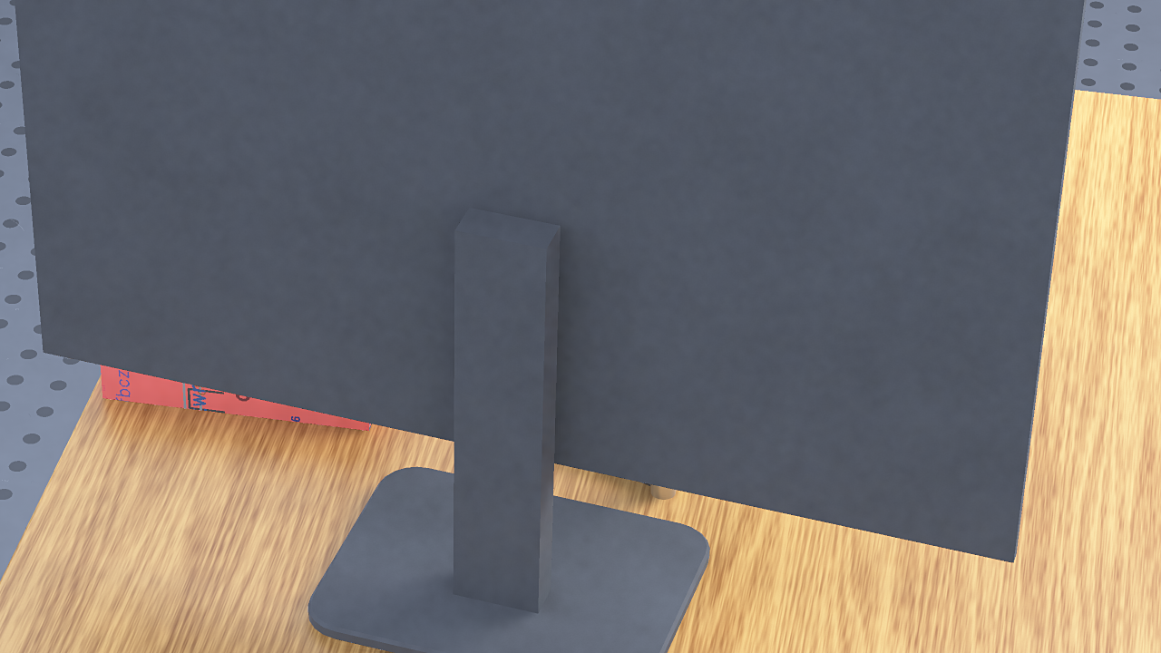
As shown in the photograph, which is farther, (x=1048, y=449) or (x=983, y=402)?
(x=1048, y=449)

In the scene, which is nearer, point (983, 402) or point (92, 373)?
point (983, 402)

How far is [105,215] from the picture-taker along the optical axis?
2.088 meters

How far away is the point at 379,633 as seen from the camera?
2.104 meters

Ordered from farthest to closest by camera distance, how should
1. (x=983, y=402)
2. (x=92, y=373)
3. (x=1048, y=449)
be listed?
1. (x=92, y=373)
2. (x=1048, y=449)
3. (x=983, y=402)

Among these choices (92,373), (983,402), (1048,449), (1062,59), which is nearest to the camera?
(1062,59)

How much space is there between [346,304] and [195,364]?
12.2 centimetres

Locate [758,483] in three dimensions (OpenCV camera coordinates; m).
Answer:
(0.105, 0.093, 2.047)

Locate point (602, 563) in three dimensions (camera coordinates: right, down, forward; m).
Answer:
(0.014, 0.148, 2.163)

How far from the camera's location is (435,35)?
1.940m

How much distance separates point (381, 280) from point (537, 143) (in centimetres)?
15.0

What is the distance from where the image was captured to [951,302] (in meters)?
1.932

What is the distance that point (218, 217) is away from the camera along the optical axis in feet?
6.764

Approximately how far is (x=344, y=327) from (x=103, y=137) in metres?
0.182

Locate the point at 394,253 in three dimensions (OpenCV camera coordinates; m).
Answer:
(-0.109, -0.043, 2.036)

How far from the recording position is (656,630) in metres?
2.113

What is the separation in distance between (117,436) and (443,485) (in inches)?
8.76

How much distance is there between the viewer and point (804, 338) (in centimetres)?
197.8

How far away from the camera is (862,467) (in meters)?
2.017

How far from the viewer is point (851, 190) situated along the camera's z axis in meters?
1.912

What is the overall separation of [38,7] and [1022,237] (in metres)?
0.585

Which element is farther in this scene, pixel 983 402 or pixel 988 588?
pixel 988 588

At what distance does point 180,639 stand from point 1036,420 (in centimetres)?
59.6
